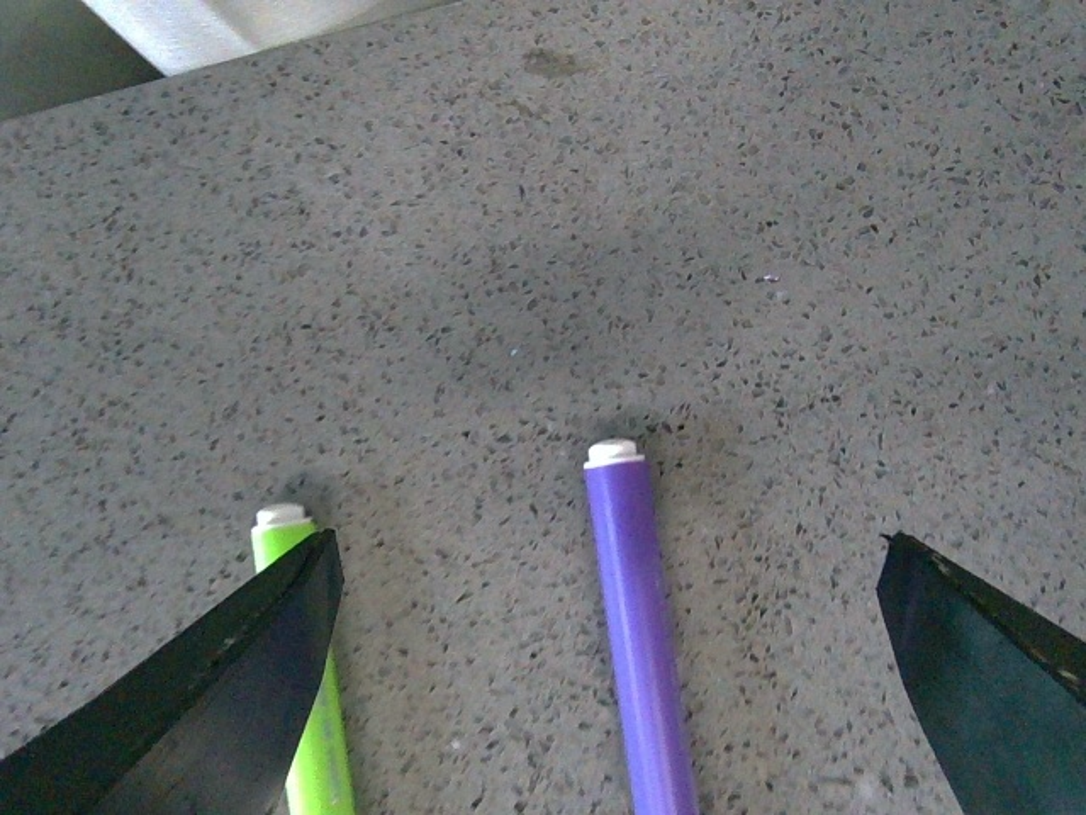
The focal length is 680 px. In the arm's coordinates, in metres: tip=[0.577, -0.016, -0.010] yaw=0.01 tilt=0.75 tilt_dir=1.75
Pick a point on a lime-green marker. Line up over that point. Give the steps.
Lime-green marker: pixel (331, 764)
Where the gripper would land: (614, 562)
Gap right in the image ≈ -0.068 m
Gap up in the image ≈ -0.049 m
Image right, in the arm's axes = (cos(yaw), sin(yaw)) = (cos(0.01), sin(0.01)) = (1.000, 0.010)
Image up, in the arm's axes = (-sin(yaw), cos(yaw)) = (-0.010, 1.000)
Move = gap right × image right + gap up × image up = -0.068 × (1.000, 0.010) + (-0.049) × (-0.010, 1.000) = (-0.068, -0.050) m
Target = tip + move = (0.577, -0.016) + (-0.068, -0.050) = (0.509, -0.066) m
Distance to move = √((-0.068)² + (-0.050)²) = 0.084 m
Lined up to begin with (within 0.02 m)? 0.084 ≥ 0.02, so no
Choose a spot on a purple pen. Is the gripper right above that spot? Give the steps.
Purple pen: pixel (637, 629)
Where the gripper would land: (614, 562)
Gap right in the image ≈ 0.006 m
Gap up in the image ≈ -0.015 m
Image right, in the arm's axes = (cos(yaw), sin(yaw)) = (cos(0.01), sin(0.01)) = (1.000, 0.010)
Image up, in the arm's axes = (-sin(yaw), cos(yaw)) = (-0.010, 1.000)
Move = gap right × image right + gap up × image up = 0.006 × (1.000, 0.010) + (-0.015) × (-0.010, 1.000) = (0.006, -0.015) m
Target = tip + move = (0.577, -0.016) + (0.006, -0.015) = (0.583, -0.031) m
Distance to move = √(0.006² + (-0.015)²) = 0.016 m
Lined up (within 0.02 m)? 0.016 < 0.02, so yes
